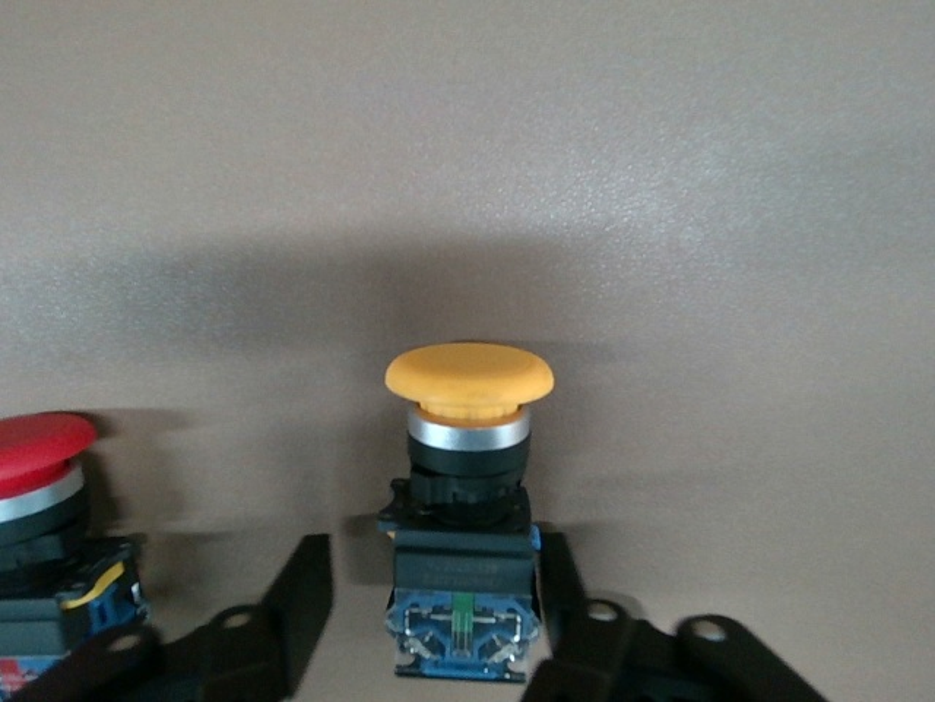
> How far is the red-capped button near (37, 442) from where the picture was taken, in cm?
14.2cm
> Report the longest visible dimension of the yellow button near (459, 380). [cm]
3.9cm
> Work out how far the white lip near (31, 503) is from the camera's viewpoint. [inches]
5.5in
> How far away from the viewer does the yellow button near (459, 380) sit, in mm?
128mm
